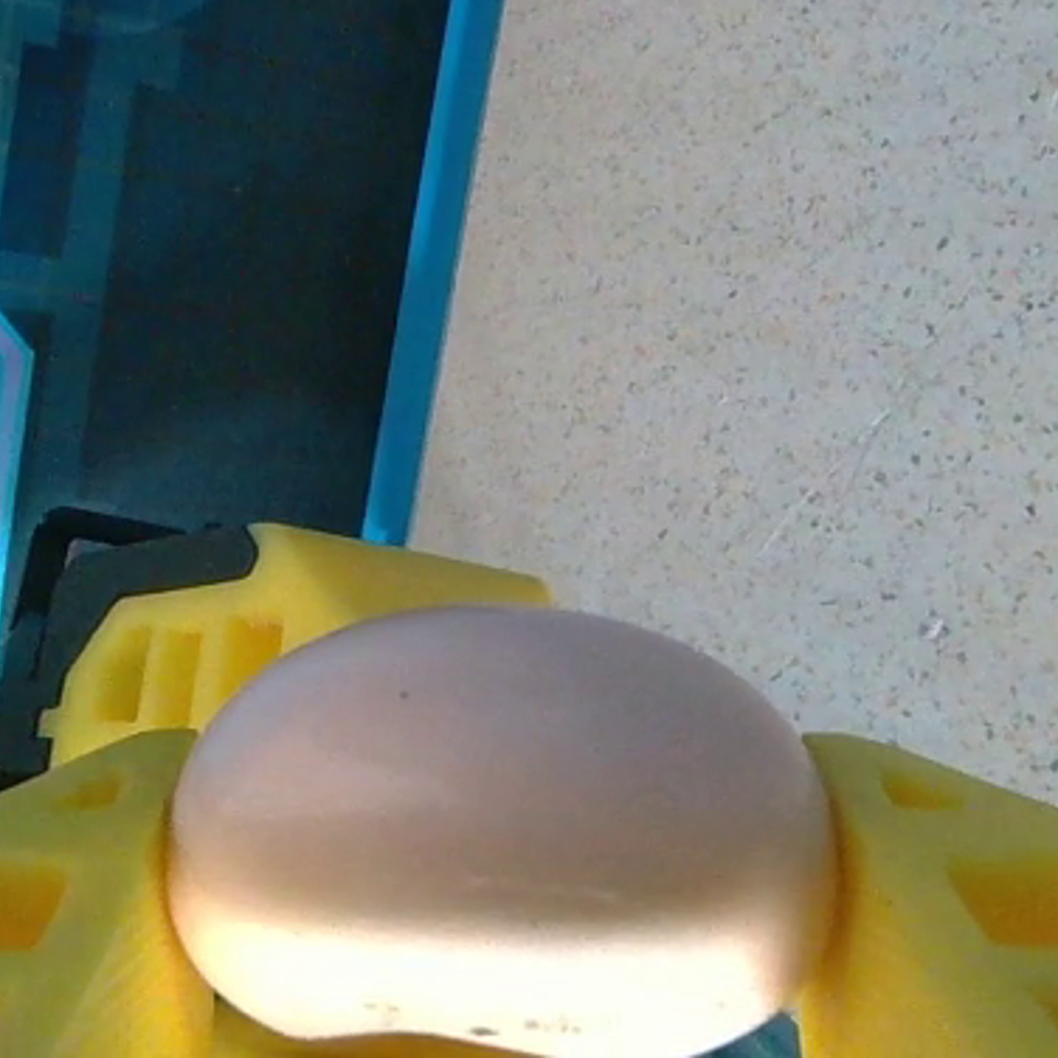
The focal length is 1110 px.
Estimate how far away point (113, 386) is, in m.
0.610
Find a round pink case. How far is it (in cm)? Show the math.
Position in the image: (499, 763)
Opposite edges: (172, 806), (834, 853)
Span in the image = sqrt((834 - 172)^2 + (853 - 806)^2) = 664 px
Actual span: about 4.7 cm
Depth = focal length * actual span / span in the image = 1110 * 4.7 / 664 = 7.9 cm
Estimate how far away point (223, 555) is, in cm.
11.7
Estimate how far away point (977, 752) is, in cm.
31.3
